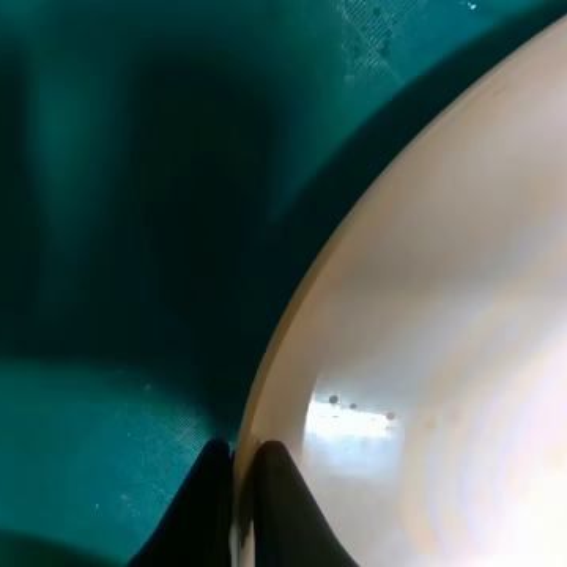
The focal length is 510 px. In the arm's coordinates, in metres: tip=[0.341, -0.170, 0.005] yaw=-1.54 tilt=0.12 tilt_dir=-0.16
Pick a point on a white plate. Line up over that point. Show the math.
White plate: at (515, 314)
Going straight down, the gripper lands at: (238, 437)
Error right in the picture ≈ 0.051 m
Error up in the picture ≈ 0.028 m
Picture right, in the arm's axes = (cos(yaw), sin(yaw)) = (cos(-1.54), sin(-1.54)) = (0.031, -1.000)
Picture up, in the arm's axes = (-sin(yaw), cos(yaw)) = (1.000, 0.031)
Move = error right × picture right + error up × picture up = 0.051 × (0.031, -1.000) + 0.028 × (1.000, 0.031) = (0.030, -0.050) m
Target = tip + move = (0.341, -0.170) + (0.030, -0.050) = (0.371, -0.220) m
Length of the move = √(0.030² + (-0.050)²) = 0.058 m
Lined up before the move (within 0.02 m)? 0.058 ≥ 0.02, so no
